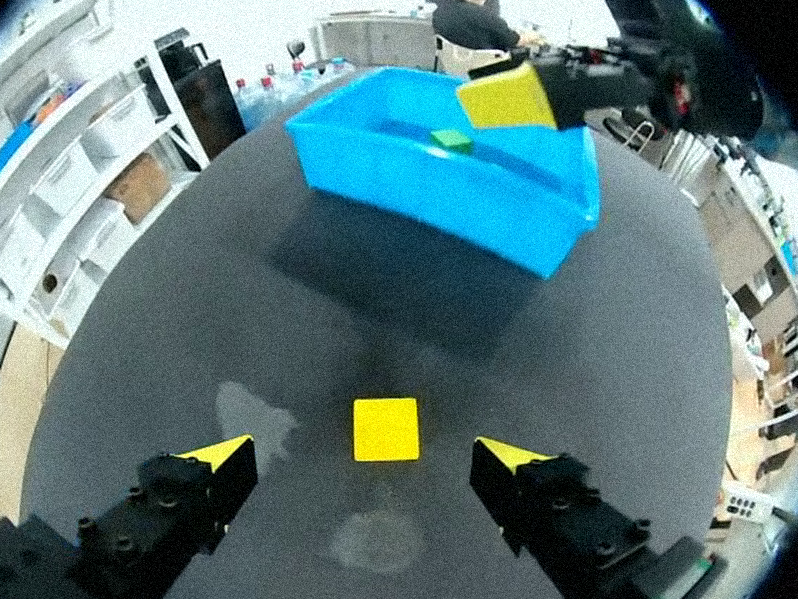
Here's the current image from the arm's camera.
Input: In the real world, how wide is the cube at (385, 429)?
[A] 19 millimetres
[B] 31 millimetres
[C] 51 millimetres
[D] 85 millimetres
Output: [B]
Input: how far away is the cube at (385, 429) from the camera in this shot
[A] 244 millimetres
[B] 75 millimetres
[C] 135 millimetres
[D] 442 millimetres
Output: [C]
